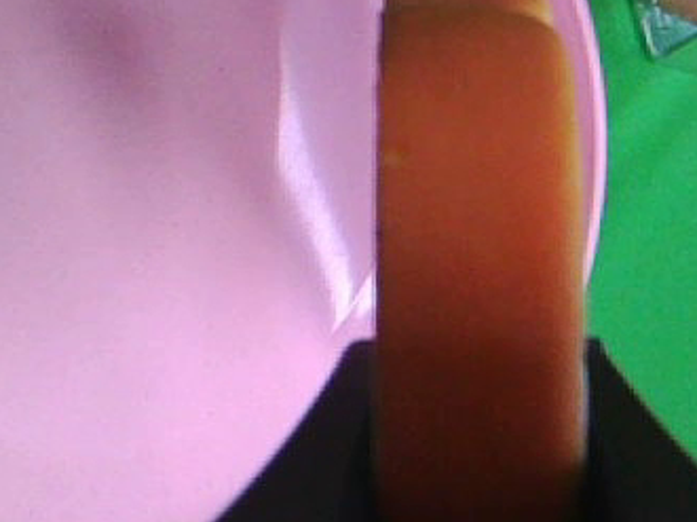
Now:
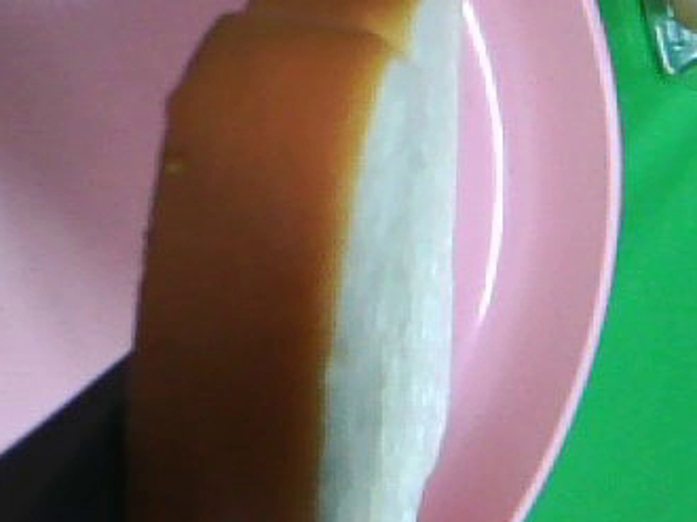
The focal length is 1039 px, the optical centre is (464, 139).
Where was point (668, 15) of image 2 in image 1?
[652, 3]
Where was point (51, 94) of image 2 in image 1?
[116, 58]
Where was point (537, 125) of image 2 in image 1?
hidden
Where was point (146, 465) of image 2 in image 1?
on the gripper
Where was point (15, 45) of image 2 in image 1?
[87, 16]
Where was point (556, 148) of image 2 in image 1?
hidden
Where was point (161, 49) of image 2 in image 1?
[207, 23]
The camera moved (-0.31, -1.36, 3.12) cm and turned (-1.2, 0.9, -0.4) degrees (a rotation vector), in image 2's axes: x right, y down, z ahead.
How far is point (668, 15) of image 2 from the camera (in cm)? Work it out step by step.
Match in image 1: (652, 3)
Lens distortion: small
Corrected for the turn = (652, 3) rotated by (1.2, -0.9, 0.4) degrees = (637, -18)
Parallax in y = -18 - 15 = -33 px
Pixels from centre = -18 - 139 = -157 px
Depth = (focal length * move down - pixels from centre * move ahead) / parallax = (1039 * (-1.36) - (-157) * 3.12) / (-33) = (-1413.04 - (-489.84)) / (-33) = -923.2 / (-33) = 28.0 cm
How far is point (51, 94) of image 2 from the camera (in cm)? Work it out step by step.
Match in image 1: (116, 58)
Lens distortion: small
Corrected for the turn = (116, 58) rotated by (1.2, -0.9, 0.4) degrees = (98, 33)
Parallax in y = 33 - 94 = -61 px
Pixels from centre = 33 - 139 = -106 px
Depth = (focal length * move down - pixels from centre * move ahead) / parallax = (1039 * (-1.36) - (-106) * 3.12) / (-61) = (-1413.04 - (-330.72)) / (-61) = -1082.32 / (-61) = 17.7 cm
